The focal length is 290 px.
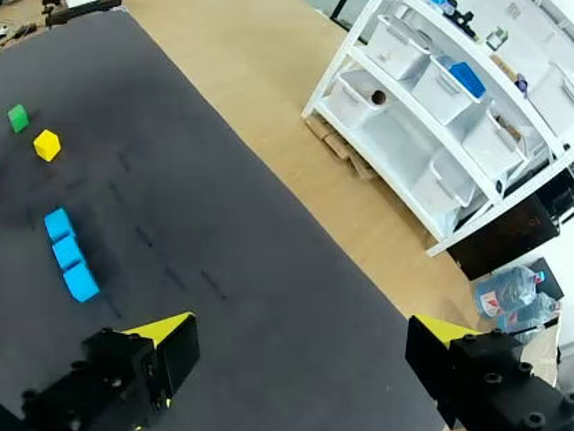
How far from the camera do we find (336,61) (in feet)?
4.411

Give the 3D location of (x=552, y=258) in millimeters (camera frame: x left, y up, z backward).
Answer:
(-1703, -281, -1280)

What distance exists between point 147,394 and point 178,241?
0.985 feet

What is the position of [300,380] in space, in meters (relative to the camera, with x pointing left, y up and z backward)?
(-0.013, -0.202, -0.315)

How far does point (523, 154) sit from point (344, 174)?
37.24 inches

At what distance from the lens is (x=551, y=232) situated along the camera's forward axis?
1025 millimetres

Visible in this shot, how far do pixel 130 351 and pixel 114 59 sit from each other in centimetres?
61.5

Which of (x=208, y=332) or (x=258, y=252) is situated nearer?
(x=208, y=332)

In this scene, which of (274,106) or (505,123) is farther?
(274,106)

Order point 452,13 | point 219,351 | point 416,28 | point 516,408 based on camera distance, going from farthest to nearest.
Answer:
point 416,28, point 452,13, point 219,351, point 516,408

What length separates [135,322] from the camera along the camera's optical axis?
11.14 inches

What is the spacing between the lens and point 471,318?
1372 millimetres

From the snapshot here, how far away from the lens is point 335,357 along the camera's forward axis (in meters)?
0.344

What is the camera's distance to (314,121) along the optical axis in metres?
1.654

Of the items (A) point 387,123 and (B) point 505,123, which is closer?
(B) point 505,123

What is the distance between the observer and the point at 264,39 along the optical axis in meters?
2.043

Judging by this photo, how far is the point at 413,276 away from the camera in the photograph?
1.392 metres

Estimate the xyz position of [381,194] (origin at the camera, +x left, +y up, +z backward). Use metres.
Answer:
(-0.536, 0.118, -1.590)

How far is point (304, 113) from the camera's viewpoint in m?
1.663

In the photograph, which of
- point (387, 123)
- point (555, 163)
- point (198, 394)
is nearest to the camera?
point (198, 394)

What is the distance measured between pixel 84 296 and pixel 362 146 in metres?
1.487

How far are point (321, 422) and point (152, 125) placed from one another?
0.490 metres

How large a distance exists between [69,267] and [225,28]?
2.337 metres
